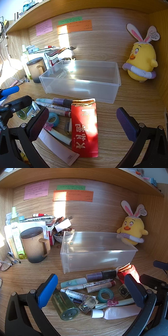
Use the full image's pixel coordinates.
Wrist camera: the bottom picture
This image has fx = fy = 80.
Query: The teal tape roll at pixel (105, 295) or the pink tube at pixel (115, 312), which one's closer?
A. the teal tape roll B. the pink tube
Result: B. the pink tube
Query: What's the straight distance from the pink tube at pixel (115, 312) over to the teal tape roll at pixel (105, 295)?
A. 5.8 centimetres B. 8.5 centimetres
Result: A. 5.8 centimetres
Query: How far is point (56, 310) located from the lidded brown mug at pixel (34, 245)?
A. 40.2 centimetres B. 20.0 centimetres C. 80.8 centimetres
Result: B. 20.0 centimetres
